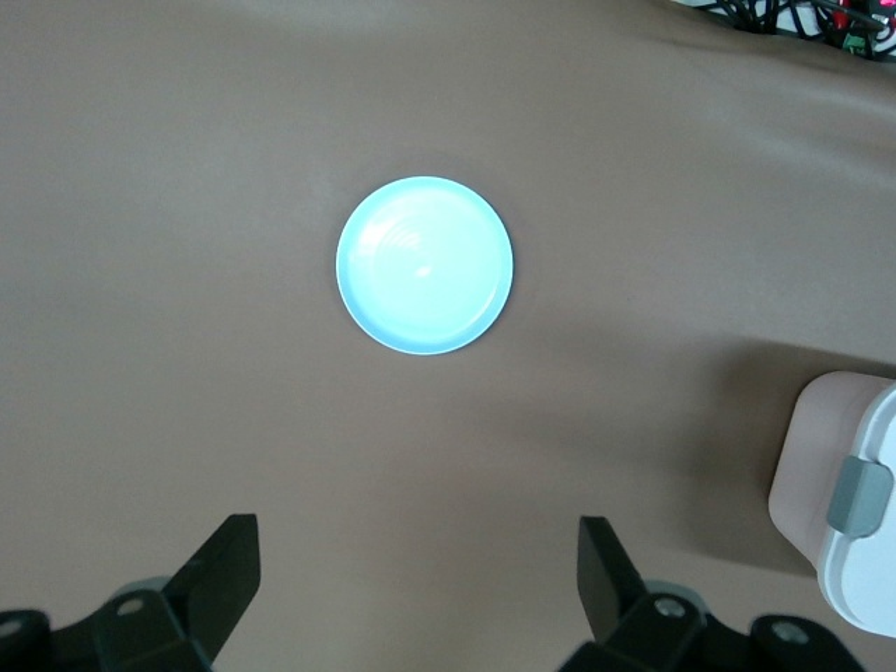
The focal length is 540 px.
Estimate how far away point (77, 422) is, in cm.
61.9
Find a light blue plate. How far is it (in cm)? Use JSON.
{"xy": [423, 265], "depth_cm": 58.4}
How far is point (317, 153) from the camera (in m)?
0.576
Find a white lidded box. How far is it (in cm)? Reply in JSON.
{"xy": [847, 490], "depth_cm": 45.6}
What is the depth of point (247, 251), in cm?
59.1
